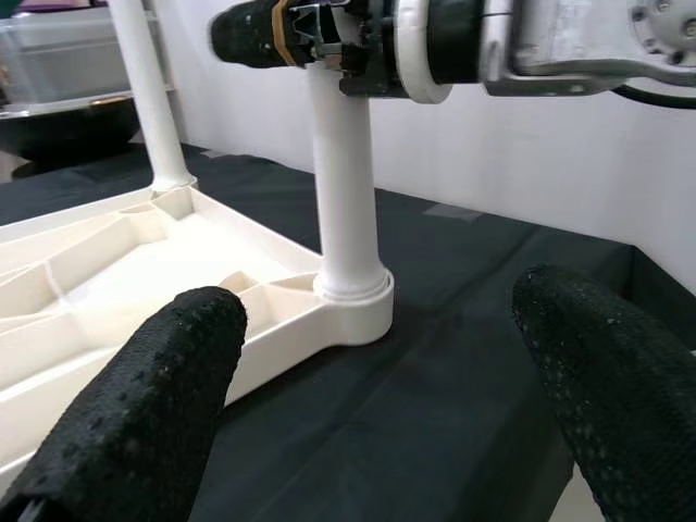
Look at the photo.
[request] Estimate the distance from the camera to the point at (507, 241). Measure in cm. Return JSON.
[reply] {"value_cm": 43.1}
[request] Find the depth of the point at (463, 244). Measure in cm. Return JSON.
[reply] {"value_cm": 43.1}
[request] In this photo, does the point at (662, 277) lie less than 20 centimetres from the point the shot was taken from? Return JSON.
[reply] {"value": false}
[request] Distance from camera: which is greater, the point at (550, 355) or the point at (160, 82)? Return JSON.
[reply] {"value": "point at (160, 82)"}
